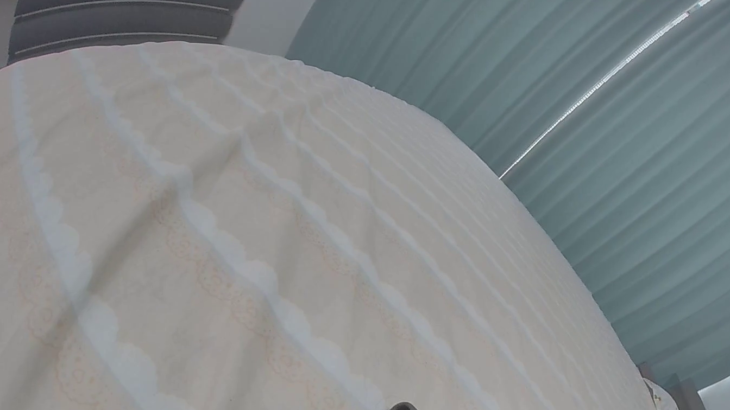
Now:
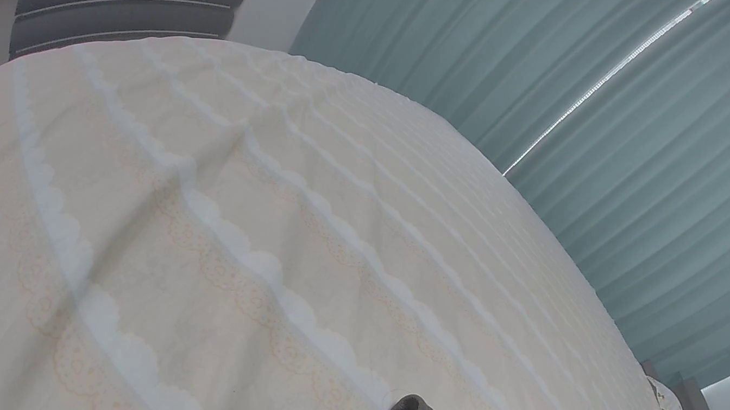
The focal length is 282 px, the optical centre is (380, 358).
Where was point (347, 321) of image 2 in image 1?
[341, 330]
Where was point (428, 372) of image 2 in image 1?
[421, 379]
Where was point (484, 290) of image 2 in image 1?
[479, 296]
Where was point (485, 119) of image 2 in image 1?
[482, 122]
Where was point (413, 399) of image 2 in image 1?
[405, 406]
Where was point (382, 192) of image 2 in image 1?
[377, 198]
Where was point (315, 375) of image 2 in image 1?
[309, 383]
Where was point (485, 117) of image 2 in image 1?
[482, 120]
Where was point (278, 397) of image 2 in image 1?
[273, 405]
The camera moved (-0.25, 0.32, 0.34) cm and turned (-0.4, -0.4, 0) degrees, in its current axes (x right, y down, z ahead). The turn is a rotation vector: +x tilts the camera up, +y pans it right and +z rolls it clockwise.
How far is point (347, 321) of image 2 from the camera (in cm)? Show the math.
Match in image 1: (341, 330)
Lens distortion: small
Corrected for the turn = (341, 330) rotated by (0.4, 0.4, 0) degrees = (343, 328)
Shift in y = 328 − 321 = 7 px, too small to triangulate
Estimated depth ≈ 15.7 cm
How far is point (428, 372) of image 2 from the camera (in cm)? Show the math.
Match in image 1: (421, 379)
Lens distortion: small
Corrected for the turn = (421, 379) rotated by (0.4, 0.4, 0) degrees = (423, 377)
Shift in x = 423 − 428 = -5 px, too small to triangulate
Estimated depth ≈ 17.6 cm
